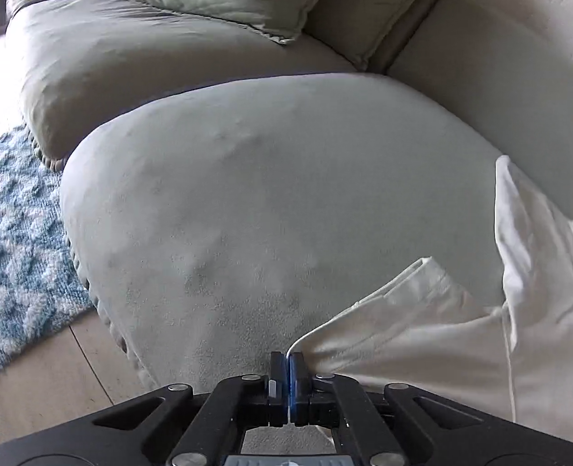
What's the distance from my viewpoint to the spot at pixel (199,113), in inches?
12.2in from the camera.
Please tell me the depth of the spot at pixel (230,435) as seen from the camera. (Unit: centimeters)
It's about 6.8cm away.
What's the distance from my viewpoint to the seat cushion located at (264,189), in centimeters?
It's about 24.3cm away.
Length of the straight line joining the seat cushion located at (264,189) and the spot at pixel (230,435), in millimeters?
I'd say 191mm.
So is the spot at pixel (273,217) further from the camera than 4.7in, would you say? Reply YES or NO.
YES.
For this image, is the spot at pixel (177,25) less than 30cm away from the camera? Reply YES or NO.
NO.
